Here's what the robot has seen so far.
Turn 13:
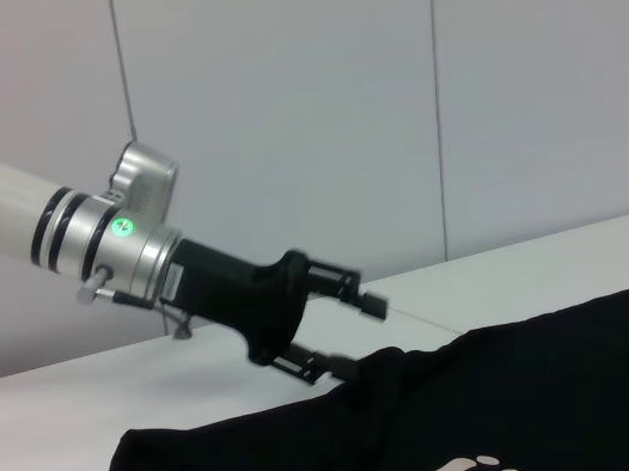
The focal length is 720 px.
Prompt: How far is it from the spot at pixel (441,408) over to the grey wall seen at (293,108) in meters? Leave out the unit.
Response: 0.443

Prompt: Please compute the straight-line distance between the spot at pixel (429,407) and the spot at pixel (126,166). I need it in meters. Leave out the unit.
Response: 0.300

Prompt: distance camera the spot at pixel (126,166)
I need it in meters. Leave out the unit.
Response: 0.579

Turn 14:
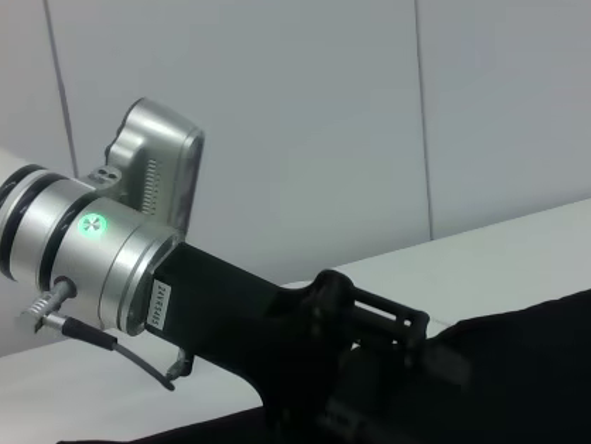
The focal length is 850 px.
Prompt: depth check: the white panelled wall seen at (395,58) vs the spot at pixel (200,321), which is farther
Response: white panelled wall seen at (395,58)

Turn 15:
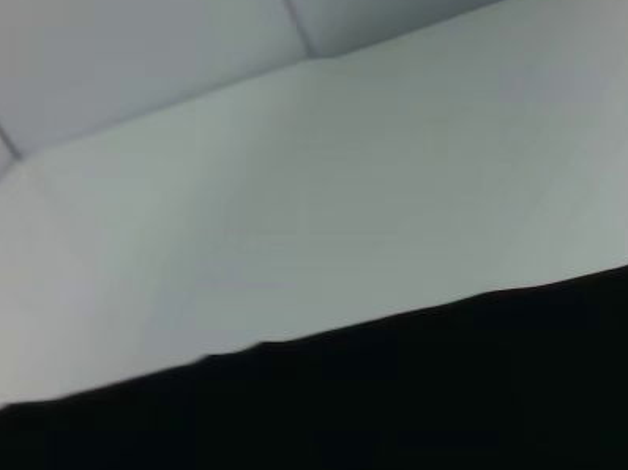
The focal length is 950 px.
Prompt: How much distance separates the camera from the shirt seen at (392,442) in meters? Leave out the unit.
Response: 0.416

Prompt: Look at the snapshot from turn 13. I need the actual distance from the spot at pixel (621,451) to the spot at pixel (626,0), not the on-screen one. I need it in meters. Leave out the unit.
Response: 0.794

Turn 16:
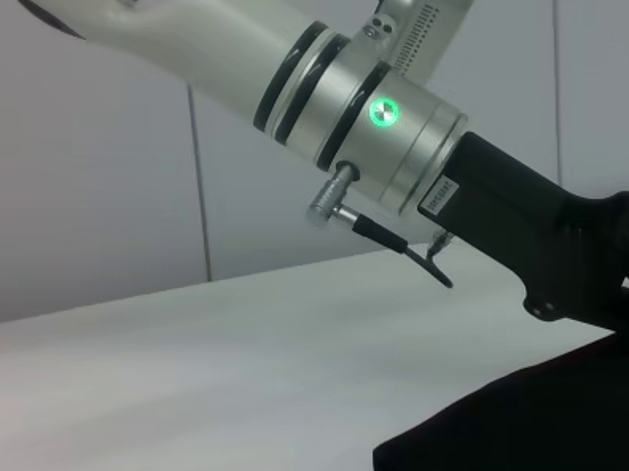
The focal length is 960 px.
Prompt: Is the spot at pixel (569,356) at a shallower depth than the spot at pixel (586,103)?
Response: Yes.

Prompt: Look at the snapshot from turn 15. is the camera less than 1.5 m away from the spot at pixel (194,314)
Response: Yes.

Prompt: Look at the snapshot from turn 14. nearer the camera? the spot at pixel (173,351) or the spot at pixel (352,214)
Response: spot at pixel (173,351)

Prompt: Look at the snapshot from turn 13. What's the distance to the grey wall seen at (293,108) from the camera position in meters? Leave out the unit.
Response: 0.857

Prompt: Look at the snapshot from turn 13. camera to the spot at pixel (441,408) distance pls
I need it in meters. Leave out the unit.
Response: 0.533

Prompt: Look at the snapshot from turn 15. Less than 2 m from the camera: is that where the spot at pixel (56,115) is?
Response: Yes.

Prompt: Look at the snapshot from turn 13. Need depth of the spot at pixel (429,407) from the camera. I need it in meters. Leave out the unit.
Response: 0.535

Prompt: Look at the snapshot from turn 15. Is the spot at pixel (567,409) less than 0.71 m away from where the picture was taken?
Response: Yes.

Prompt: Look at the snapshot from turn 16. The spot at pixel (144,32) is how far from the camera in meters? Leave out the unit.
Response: 0.466

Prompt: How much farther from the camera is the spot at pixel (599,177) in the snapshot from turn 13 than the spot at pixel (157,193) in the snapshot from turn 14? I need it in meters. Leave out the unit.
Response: 0.582

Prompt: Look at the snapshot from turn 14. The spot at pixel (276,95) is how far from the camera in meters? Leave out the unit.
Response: 0.875

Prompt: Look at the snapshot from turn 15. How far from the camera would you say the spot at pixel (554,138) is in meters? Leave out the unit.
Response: 0.591

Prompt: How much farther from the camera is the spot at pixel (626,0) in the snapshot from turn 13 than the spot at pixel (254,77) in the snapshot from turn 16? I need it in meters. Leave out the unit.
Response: 0.582

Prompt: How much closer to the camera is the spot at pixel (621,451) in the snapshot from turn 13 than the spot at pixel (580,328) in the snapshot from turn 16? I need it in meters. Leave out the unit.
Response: 0.149

